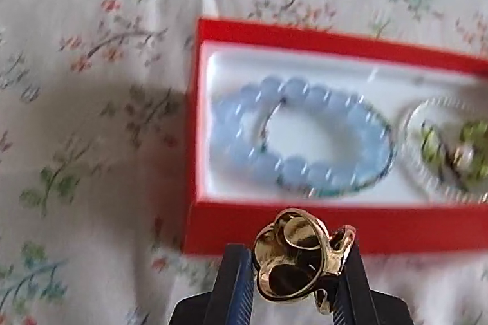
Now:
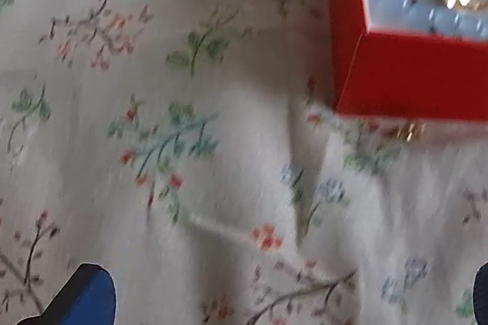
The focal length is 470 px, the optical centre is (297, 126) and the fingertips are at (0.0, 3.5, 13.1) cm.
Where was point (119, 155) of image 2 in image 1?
out of view
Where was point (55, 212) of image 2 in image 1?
out of view
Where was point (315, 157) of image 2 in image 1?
[160, 301]
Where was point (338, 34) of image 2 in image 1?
[185, 176]
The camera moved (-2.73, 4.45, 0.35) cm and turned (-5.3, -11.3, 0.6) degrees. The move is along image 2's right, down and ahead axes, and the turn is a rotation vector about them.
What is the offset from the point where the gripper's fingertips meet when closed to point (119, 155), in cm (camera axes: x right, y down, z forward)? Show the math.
Match in image 1: out of view, so can't triangulate
Depth by eye ≈ 18.4 cm
Right of the camera ≈ -7.4 cm
Down from the camera ≈ 1.2 cm
From the fingertips = (right, down, depth) - fingertips = (-7.4, 1.2, 18.4) - (0.0, 3.5, 13.1) = (-7.4, -2.3, 5.3) cm
Is that point where the fingertips would close? no
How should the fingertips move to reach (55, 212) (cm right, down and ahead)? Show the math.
Match in image 1: out of view, so can't triangulate
Depth by eye ≈ 17.1 cm
Right of the camera ≈ -9.9 cm
Down from the camera ≈ 3.5 cm
From the fingertips = (right, down, depth) - fingertips = (-9.9, 3.5, 17.1) - (0.0, 3.5, 13.1) = (-9.9, 0.0, 4.0) cm
Is that point where the fingertips would close? no
